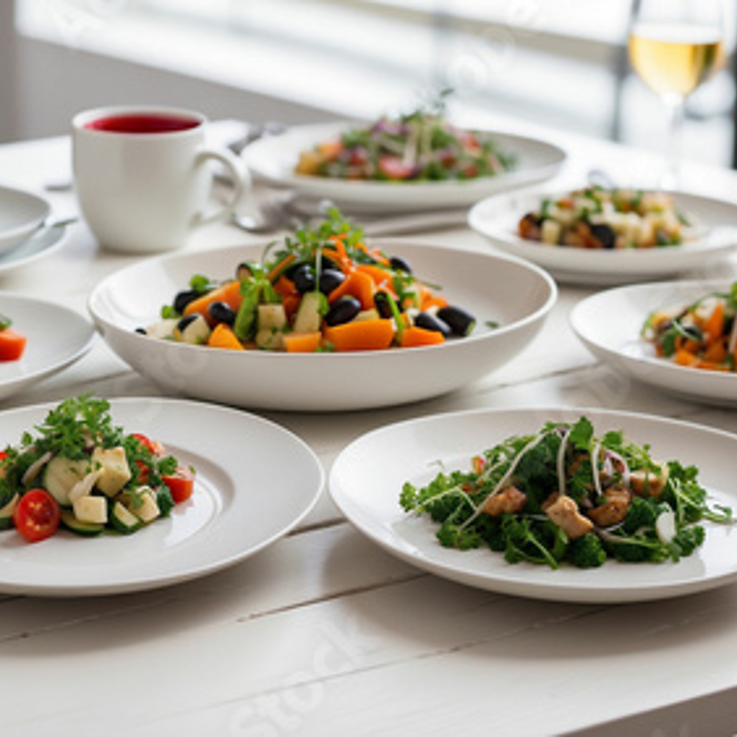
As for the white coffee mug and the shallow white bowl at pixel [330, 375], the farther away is the white coffee mug.
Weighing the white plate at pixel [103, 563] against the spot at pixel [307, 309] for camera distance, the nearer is the white plate at pixel [103, 563].
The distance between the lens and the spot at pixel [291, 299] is one hundred thirty-nine centimetres.
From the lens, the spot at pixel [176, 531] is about one hundred twenty-one centimetres away.
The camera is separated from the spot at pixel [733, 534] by one hundred nineteen centimetres.
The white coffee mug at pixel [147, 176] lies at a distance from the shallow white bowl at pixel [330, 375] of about thirty-nine centimetres.
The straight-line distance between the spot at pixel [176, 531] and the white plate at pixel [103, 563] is five centimetres.
